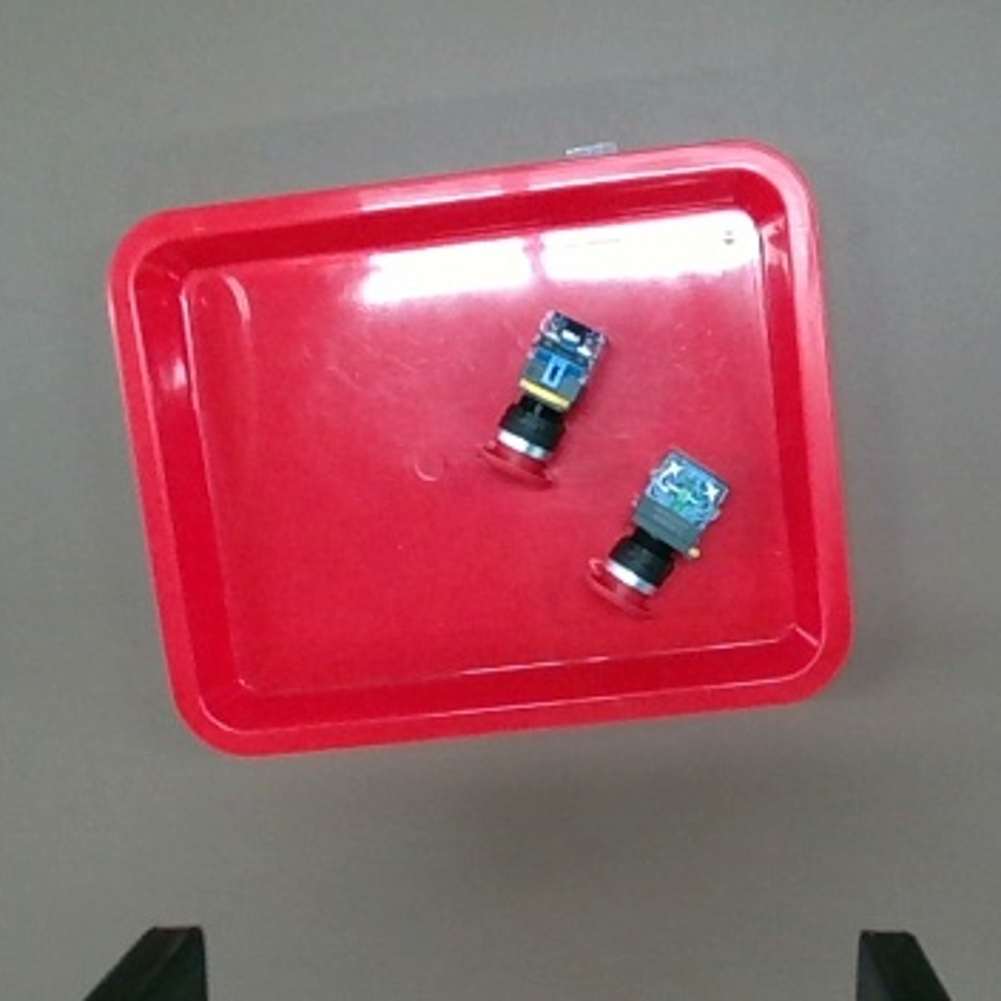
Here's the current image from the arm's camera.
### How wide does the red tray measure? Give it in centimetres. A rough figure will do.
33 cm

